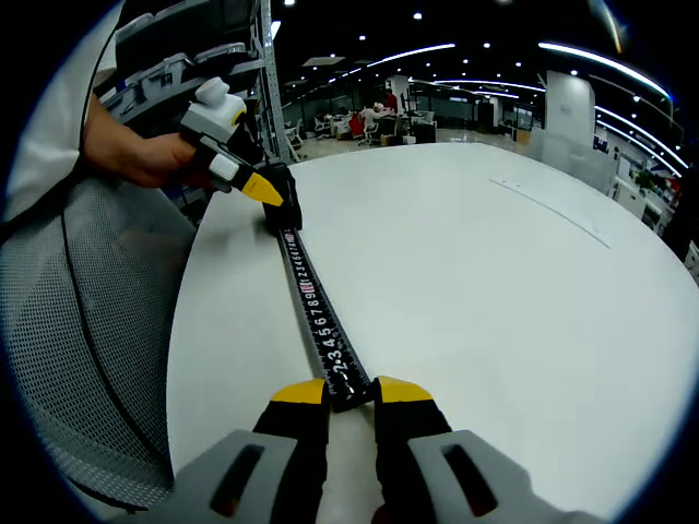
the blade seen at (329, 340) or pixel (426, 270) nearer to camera The blade seen at (329, 340).
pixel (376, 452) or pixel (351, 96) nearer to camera Pixel (376, 452).
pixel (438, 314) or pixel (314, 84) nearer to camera Pixel (438, 314).
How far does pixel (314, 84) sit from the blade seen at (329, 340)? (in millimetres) 6896mm.
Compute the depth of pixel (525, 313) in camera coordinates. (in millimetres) 154mm.
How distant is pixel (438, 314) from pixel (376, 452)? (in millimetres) 110mm.
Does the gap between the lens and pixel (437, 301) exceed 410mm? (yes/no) No.
